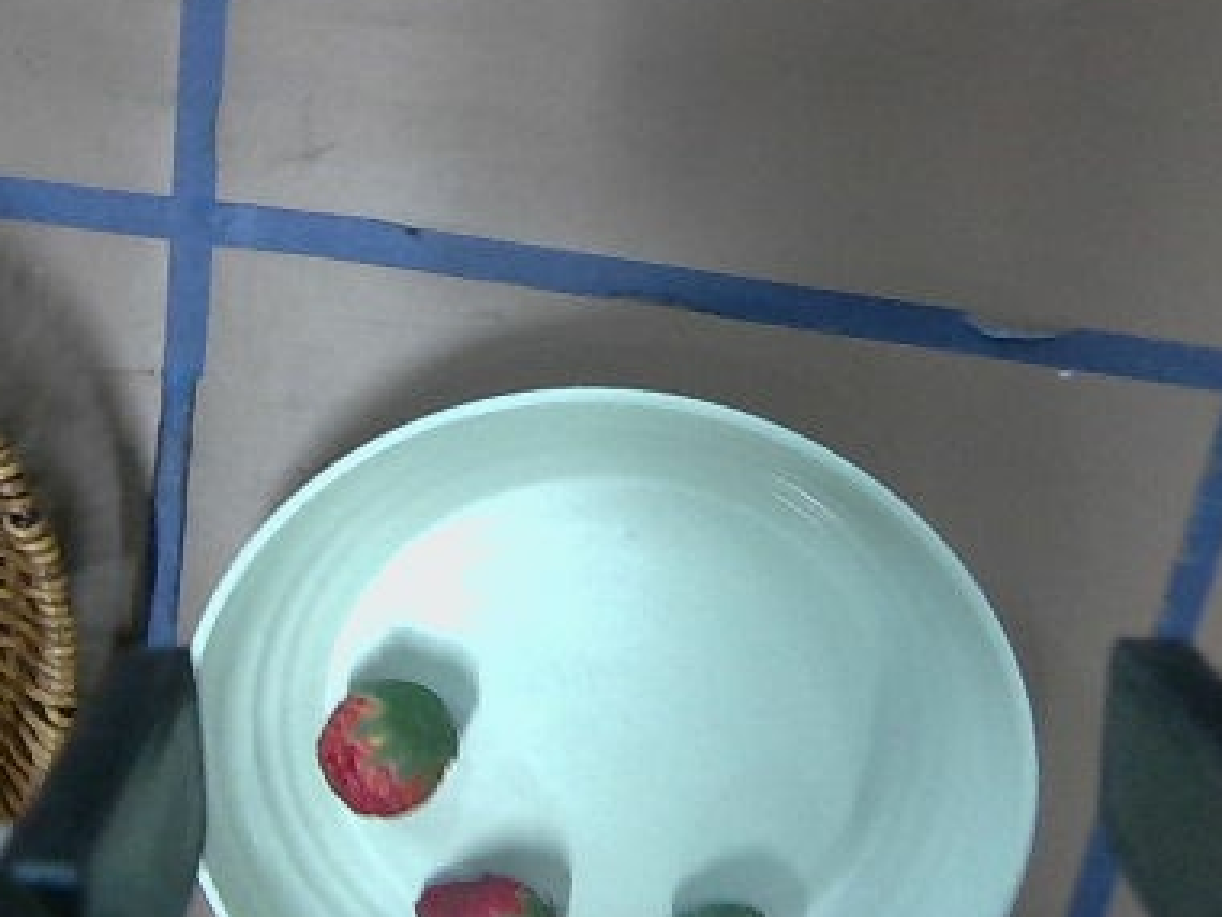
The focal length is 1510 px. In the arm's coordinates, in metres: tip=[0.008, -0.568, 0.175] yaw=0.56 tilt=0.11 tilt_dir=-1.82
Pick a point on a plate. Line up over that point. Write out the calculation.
Plate: pixel (725, 680)
Spot straight below the gripper: (674, 259)
Gap right in the picture: about 0.013 m
Gap up in the picture: about -0.100 m
Picture right, in the arm's axes = (cos(yaw), sin(yaw)) = (cos(0.56), sin(0.56)) = (0.847, 0.531)
Picture up, in the arm's axes = (-sin(yaw), cos(yaw)) = (-0.531, 0.847)
Move = gap right * picture right + gap up * picture up = 0.013 * (0.847, 0.531) + (-0.100) * (-0.531, 0.847) = (0.064, -0.078) m
Target = tip + move = (0.008, -0.568) + (0.064, -0.078) = (0.072, -0.646) m
Distance to move = sqrt(0.064^2 + (-0.078)^2) = 0.101 m
Lined up before moving (within 0.02 m)? 0.101 >= 0.02, so no
